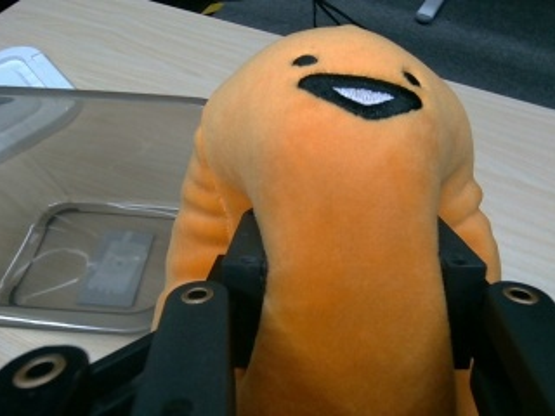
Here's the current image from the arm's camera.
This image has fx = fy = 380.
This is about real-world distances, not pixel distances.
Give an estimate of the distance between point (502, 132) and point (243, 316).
428 millimeters
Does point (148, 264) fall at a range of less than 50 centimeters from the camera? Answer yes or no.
Yes
